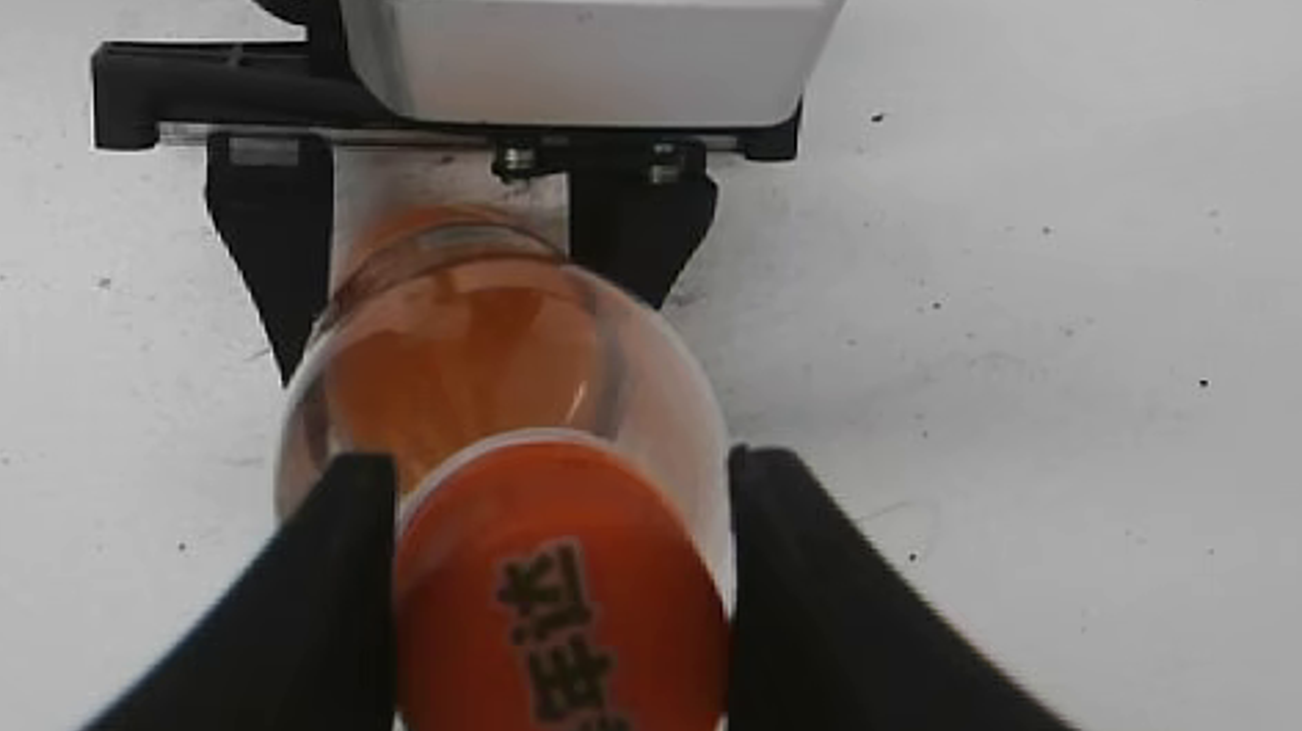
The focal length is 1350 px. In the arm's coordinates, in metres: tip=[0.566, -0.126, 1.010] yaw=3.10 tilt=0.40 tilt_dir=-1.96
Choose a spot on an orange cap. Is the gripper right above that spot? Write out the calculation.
Orange cap: pixel (561, 627)
Going straight down, the gripper lands at: (567, 571)
Error right in the picture ≈ -0.004 m
Error up in the picture ≈ 0.001 m
Picture right, in the arm's axes = (cos(yaw), sin(yaw)) = (cos(3.10), sin(3.10)) = (-0.999, 0.042)
Picture up, in the arm's axes = (-sin(yaw), cos(yaw)) = (-0.042, -0.999)
Move = error right * picture right + error up * picture up = -0.004 * (-0.999, 0.042) + 0.001 * (-0.042, -0.999) = (0.004, -0.001) m
New position = tip + move = (0.566, -0.126) + (0.004, -0.001) = (0.570, -0.127) m
Length of the move = sqrt(0.004^2 + (-0.001)^2) = 0.004 m
Lined up (within 0.02 m)? 0.004 < 0.02, so yes
